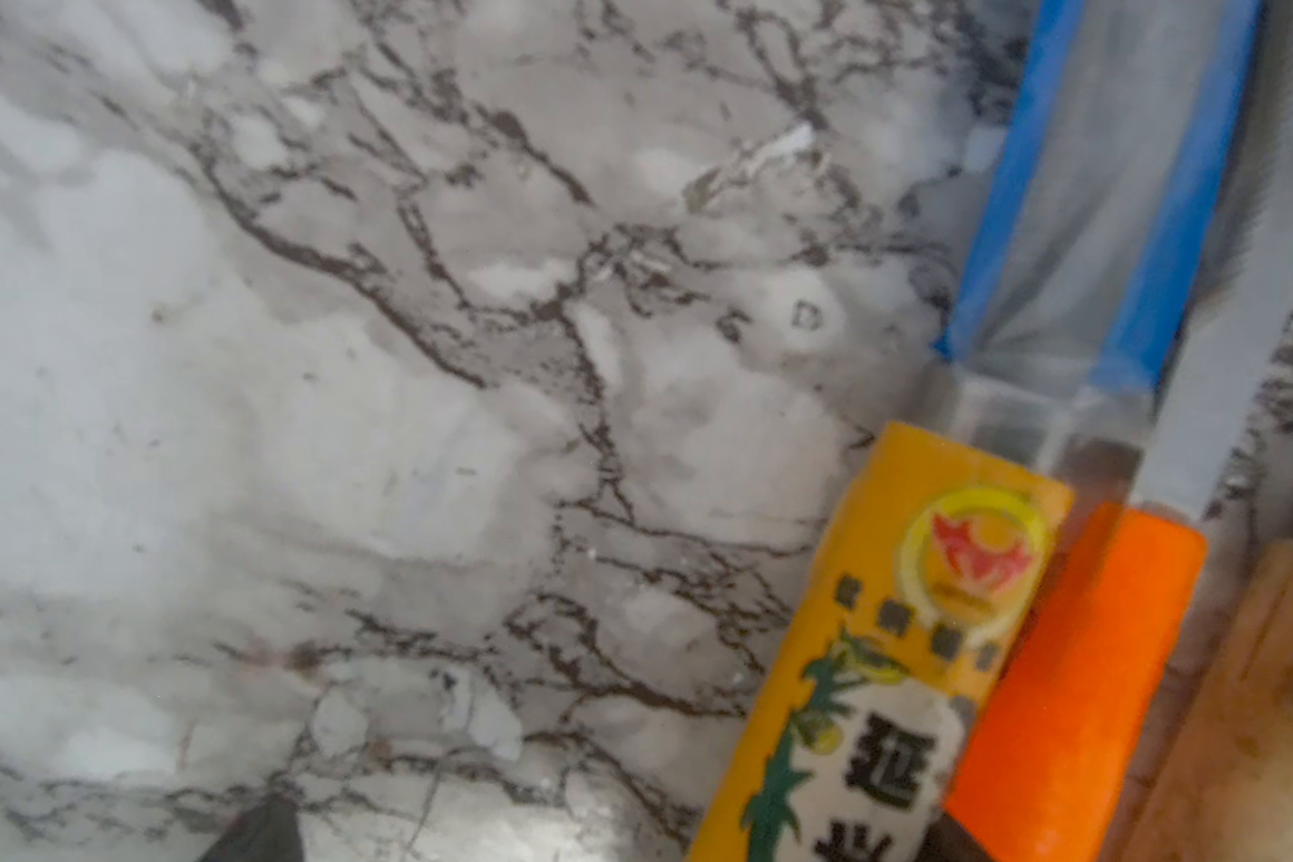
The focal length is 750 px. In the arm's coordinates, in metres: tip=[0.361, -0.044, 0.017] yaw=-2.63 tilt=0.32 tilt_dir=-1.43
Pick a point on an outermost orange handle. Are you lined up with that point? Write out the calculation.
Outermost orange handle: pixel (1038, 784)
Spot straight below the gripper: (572, 809)
Offset right in the picture ≈ 0.058 m
Offset up in the picture ≈ 0.005 m
Picture right, in the arm's axes = (cos(yaw), sin(yaw)) = (cos(-2.63), sin(-2.63)) = (-0.872, -0.490)
Picture up, in the arm's axes = (-sin(yaw), cos(yaw)) = (0.490, -0.872)
Move = offset right × picture right + offset up × picture up = 0.058 × (-0.872, -0.490) + 0.005 × (0.490, -0.872) = (-0.048, -0.033) m
New position = tip + move = (0.361, -0.044) + (-0.048, -0.033) = (0.313, -0.077) m
Length of the move = √((-0.048)² + (-0.033)²) = 0.058 m
Lined up (within 0.02 m)? 0.058 ≥ 0.02, so no
